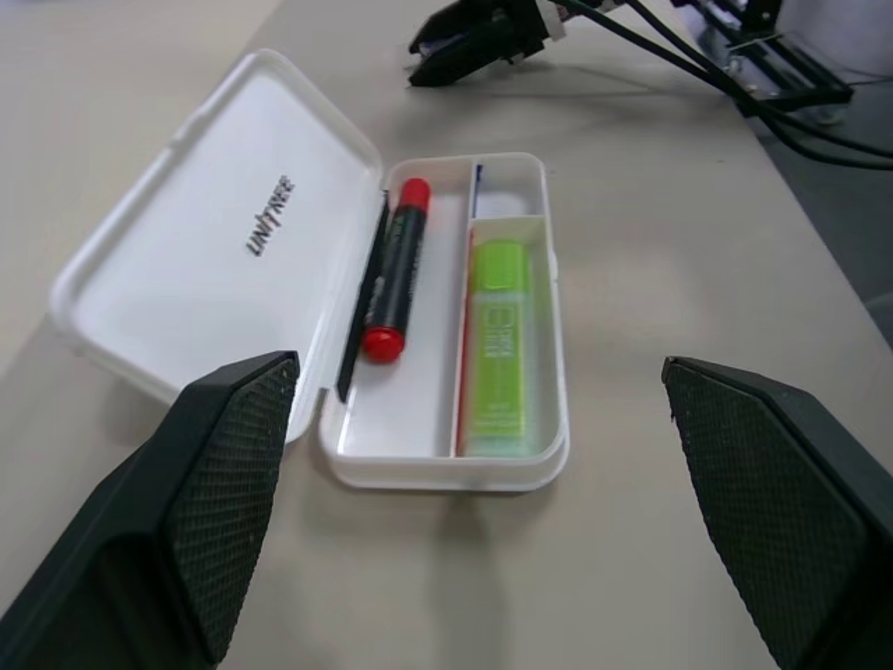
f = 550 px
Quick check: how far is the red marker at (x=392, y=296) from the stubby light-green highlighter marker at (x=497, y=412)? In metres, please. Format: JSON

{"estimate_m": 0.070}

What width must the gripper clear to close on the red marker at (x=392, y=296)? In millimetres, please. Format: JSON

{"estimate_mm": 16}

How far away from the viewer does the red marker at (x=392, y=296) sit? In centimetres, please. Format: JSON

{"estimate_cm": 23.4}

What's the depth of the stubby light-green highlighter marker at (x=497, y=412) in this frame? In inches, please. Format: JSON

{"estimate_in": 7.9}

